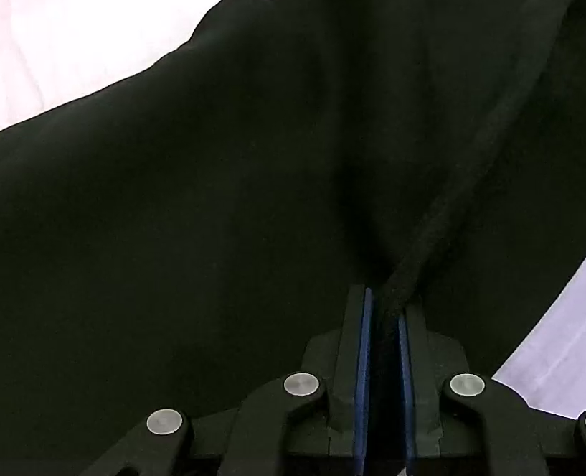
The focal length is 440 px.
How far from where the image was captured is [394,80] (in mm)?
164

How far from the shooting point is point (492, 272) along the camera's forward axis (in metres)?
0.158

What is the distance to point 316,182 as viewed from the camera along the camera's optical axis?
0.164 metres

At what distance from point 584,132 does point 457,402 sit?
190mm

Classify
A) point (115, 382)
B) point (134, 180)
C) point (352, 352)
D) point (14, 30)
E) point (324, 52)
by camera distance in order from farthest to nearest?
point (14, 30) > point (324, 52) > point (134, 180) > point (115, 382) > point (352, 352)

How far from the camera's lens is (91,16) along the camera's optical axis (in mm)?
221

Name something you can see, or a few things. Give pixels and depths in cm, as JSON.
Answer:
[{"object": "pink bed sheet", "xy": [77, 11], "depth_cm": 22.3}]

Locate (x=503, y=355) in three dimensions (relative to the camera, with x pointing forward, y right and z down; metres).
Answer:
(0.145, 0.075, 0.045)

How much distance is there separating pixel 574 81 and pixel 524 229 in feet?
0.367

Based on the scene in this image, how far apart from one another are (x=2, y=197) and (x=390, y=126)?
0.156 metres

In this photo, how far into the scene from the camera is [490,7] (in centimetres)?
18.0

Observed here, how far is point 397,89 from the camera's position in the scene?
163 mm

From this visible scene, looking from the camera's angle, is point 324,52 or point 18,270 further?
point 324,52

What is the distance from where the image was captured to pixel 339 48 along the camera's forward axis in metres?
0.178

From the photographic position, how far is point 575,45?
21.6 centimetres

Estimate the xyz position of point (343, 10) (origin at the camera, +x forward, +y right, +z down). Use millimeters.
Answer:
(182, 20, -104)

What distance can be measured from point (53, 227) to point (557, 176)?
0.714 feet

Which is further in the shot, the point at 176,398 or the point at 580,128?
the point at 580,128
